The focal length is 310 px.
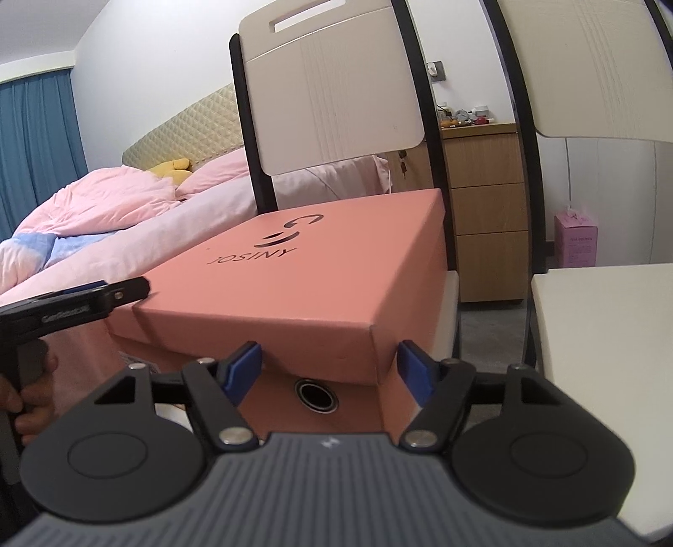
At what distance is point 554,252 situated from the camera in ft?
3.22

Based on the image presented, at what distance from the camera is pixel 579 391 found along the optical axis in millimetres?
173

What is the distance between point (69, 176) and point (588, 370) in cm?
354.6

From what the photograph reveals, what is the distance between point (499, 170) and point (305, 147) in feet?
1.91

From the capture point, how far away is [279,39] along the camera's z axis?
1.413ft

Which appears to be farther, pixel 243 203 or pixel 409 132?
pixel 243 203

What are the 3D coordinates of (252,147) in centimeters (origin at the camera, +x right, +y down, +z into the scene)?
(-13.6, -22.3, 52.8)

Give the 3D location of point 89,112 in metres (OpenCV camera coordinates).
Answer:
(-2.227, -1.476, 2.008)

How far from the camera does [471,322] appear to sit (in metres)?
0.92

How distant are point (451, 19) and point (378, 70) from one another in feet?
3.25

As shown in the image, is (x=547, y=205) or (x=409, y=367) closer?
(x=409, y=367)

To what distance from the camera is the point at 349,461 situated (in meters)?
0.05

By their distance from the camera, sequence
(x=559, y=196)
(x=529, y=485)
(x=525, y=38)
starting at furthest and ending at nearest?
(x=559, y=196)
(x=525, y=38)
(x=529, y=485)

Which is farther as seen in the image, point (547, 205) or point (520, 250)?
point (547, 205)

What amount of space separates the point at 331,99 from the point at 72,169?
10.399 feet

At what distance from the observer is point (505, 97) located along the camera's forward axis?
0.96 m

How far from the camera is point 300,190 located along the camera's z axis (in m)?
0.69

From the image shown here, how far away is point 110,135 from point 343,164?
228.9 centimetres

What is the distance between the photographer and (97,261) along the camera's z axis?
13.84 inches

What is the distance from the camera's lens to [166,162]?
1659 millimetres

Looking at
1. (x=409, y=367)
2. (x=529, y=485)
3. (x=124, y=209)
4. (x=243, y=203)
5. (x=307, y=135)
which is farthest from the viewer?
(x=124, y=209)

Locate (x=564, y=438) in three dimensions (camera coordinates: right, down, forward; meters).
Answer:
(0.050, 0.035, 0.045)

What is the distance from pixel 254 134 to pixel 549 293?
20.82 inches
